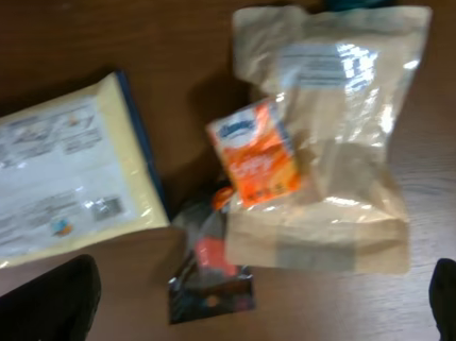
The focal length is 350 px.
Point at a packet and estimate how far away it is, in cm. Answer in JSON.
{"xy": [332, 63], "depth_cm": 25.8}
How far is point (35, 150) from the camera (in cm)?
26.4
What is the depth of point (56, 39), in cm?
28.0
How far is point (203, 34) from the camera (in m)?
0.28
